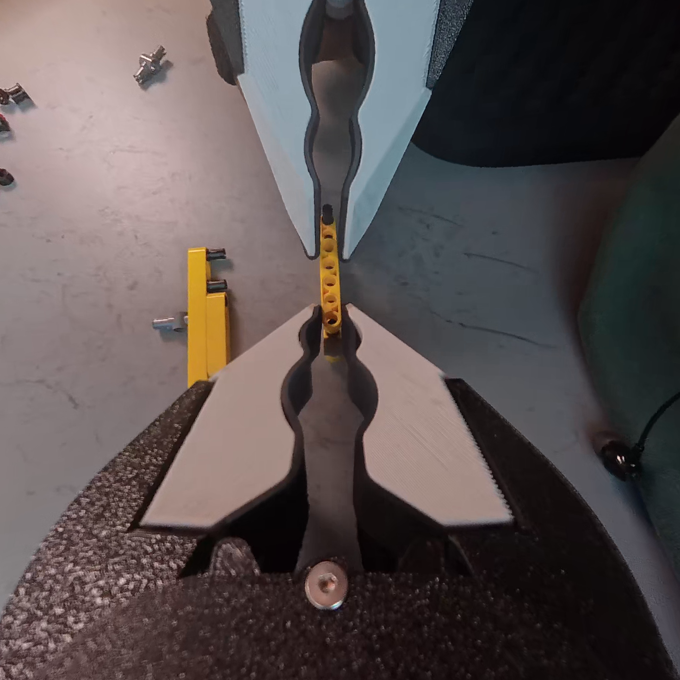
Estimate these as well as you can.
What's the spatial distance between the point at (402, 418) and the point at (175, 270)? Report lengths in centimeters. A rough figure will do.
Around 14 centimeters.
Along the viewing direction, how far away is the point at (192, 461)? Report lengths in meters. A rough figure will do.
About 0.07 meters from the camera.
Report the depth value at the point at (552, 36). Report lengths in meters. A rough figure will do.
Approximately 0.20 meters.
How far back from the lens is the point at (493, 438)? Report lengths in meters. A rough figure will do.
Estimated at 0.08 meters.
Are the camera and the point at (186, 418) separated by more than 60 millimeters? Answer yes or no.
Yes
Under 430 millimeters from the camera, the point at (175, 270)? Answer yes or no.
Yes
